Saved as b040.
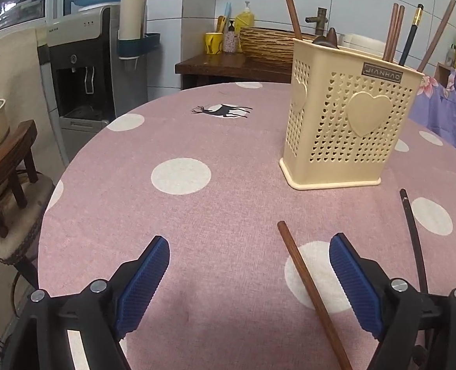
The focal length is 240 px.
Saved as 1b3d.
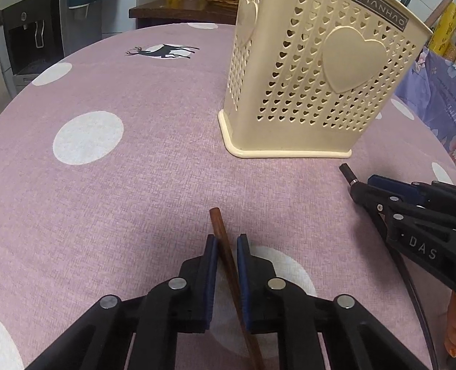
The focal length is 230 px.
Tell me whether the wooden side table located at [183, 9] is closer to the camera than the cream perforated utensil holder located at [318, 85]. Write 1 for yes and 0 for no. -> 0
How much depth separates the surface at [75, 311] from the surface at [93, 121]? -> 8.8 cm.
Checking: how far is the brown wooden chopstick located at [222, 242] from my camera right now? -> 13.0 cm.
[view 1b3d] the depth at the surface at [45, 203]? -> 12.1 cm.
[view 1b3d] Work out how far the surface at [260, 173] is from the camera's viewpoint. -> 17.0 cm.
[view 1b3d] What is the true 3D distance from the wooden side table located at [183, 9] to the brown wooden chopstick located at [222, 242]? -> 74.0 cm.
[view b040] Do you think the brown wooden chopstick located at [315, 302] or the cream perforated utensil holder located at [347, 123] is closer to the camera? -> The brown wooden chopstick.
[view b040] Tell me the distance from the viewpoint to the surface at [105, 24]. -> 56.1 cm.
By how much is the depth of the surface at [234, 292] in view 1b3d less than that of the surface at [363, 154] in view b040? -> 12.6 cm.
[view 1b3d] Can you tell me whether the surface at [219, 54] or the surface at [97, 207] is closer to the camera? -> The surface at [97, 207].
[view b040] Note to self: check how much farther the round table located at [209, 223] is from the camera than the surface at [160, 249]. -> 11.4 cm.
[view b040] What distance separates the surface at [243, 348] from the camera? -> 13.1 cm.
